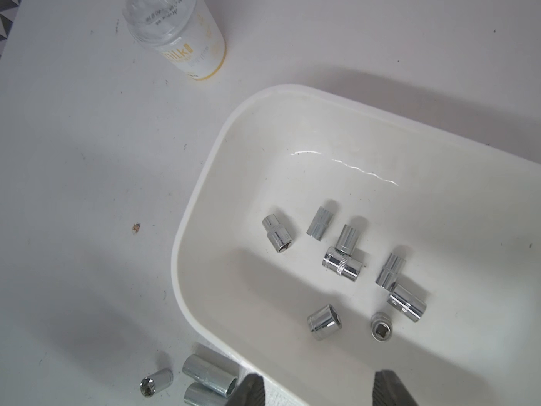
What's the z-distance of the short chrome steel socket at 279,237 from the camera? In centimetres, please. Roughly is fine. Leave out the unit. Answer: 22
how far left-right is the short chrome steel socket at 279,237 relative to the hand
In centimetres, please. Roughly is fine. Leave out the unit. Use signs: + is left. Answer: +2
